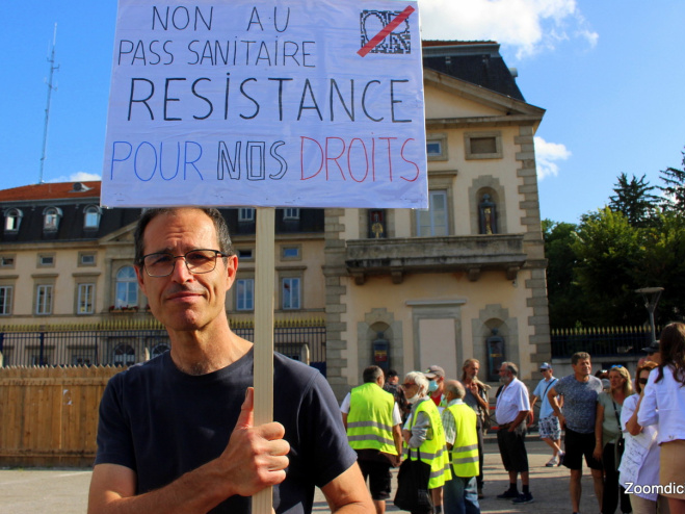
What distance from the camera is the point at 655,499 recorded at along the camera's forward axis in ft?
17.8

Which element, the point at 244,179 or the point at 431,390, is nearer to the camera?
the point at 244,179

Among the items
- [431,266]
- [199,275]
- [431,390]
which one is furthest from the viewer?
[431,266]

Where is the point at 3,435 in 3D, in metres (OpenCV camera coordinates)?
(-7.27, 3.83, 14.69)

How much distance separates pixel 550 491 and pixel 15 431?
36.4 ft

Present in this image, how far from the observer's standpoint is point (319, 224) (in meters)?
38.8

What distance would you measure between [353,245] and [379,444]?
16.0 meters

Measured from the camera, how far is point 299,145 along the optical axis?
106 inches

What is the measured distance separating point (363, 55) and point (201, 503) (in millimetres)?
1806

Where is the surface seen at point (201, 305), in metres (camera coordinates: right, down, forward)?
(-0.50, 0.17, 2.40)

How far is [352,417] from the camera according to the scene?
810 centimetres

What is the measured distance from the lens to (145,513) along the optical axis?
2.12 meters

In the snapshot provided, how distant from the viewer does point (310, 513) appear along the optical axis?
8.20 ft

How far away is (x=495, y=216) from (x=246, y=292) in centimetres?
1698

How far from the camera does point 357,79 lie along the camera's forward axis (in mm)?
2777

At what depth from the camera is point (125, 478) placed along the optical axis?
2.32m

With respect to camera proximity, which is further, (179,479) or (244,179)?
(244,179)

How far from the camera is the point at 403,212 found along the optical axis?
2374cm

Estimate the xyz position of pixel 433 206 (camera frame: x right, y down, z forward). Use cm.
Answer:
(333, -183, 2468)

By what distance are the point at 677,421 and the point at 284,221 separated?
3482cm

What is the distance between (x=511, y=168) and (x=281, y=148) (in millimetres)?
23086

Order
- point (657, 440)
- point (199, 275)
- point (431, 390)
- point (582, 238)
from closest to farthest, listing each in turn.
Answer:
point (199, 275), point (657, 440), point (431, 390), point (582, 238)

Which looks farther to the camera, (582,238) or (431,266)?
(582,238)
